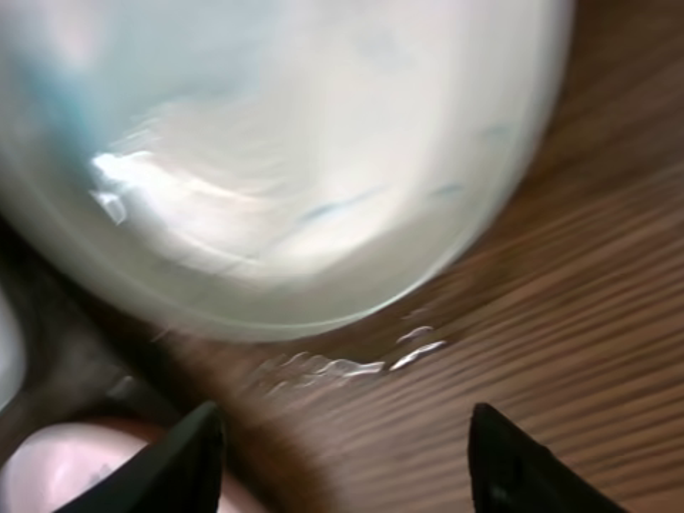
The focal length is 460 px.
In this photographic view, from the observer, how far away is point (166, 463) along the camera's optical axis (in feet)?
0.221

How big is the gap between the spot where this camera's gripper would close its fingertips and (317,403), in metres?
0.099

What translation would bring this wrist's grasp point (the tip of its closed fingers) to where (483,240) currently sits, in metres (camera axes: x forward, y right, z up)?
(0.049, 0.043, 0.040)

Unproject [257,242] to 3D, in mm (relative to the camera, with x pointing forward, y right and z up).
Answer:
(162, -29, 5)

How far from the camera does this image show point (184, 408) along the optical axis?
0.689 ft

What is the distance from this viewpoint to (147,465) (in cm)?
6.6

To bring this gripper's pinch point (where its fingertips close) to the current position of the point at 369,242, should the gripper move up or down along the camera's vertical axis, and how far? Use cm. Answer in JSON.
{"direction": "up", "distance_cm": 3.9}

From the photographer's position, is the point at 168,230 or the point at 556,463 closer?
the point at 556,463

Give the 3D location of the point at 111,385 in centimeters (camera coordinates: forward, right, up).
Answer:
(21.3, -10.6, -5.9)

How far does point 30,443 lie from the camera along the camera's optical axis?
244 millimetres

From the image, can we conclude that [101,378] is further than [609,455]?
Yes

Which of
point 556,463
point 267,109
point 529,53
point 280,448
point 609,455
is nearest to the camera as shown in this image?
point 556,463

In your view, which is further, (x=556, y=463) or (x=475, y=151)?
(x=475, y=151)

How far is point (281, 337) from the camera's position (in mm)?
178

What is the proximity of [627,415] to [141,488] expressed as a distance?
0.528 ft

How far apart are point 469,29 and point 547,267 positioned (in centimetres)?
7.3

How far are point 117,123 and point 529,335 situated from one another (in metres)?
0.155

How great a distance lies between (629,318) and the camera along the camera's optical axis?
0.469ft

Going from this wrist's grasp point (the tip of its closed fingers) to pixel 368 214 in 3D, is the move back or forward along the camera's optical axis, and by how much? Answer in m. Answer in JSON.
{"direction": "forward", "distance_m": 0.052}

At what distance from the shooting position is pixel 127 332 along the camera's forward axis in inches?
7.73

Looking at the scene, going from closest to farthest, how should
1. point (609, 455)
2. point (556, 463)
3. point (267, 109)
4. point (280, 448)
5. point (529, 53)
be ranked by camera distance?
point (556, 463)
point (529, 53)
point (267, 109)
point (609, 455)
point (280, 448)

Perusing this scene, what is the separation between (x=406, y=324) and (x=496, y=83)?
0.083 metres

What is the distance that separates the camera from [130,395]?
213 millimetres

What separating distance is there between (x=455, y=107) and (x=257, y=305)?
0.098m

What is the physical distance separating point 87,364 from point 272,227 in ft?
0.401

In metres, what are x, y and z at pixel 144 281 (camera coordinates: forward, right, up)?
(0.182, -0.077, -0.010)

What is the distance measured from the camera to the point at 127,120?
15.3cm
